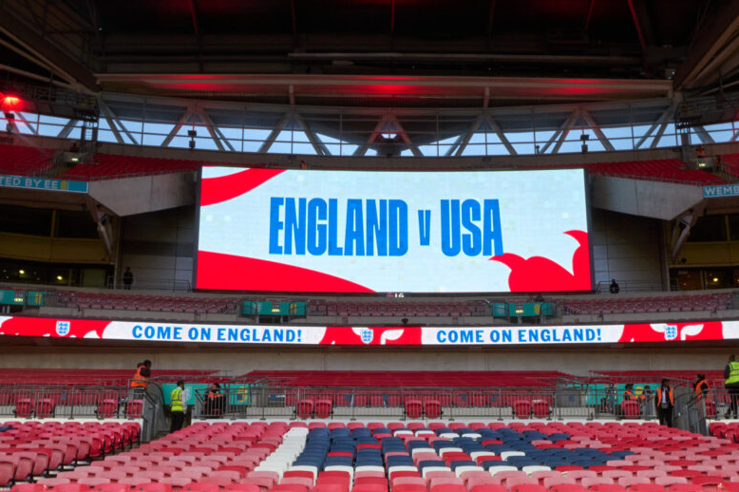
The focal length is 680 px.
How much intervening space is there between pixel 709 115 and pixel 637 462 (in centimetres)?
2838

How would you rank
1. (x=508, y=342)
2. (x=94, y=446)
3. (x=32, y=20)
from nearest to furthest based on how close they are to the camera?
(x=94, y=446), (x=508, y=342), (x=32, y=20)

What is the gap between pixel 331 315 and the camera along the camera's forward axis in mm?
30746

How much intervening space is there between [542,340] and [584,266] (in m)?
5.32

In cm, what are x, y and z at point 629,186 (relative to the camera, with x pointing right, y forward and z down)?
(1216, 3156, -278)

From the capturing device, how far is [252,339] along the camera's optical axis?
26986mm

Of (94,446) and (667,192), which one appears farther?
(667,192)

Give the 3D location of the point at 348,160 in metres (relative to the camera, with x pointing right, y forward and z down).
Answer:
(-1.08, 35.63, -4.39)

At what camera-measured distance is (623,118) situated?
35.5m

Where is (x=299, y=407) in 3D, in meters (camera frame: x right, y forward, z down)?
(-2.03, 20.00, 4.73)

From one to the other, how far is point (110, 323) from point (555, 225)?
19238 millimetres

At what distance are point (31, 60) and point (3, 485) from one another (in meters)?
25.1

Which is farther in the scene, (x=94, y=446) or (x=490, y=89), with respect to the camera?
(x=490, y=89)

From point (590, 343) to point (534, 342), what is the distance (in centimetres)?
227

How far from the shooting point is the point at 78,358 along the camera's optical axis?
29788mm

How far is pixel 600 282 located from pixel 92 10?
27.9 m

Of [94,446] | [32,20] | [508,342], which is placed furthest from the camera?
[32,20]

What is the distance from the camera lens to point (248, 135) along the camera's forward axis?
3622cm

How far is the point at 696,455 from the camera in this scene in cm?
1040

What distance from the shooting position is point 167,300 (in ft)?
103

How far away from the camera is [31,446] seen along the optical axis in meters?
11.7

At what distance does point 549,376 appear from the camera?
27.7 metres

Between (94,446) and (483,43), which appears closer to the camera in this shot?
(94,446)
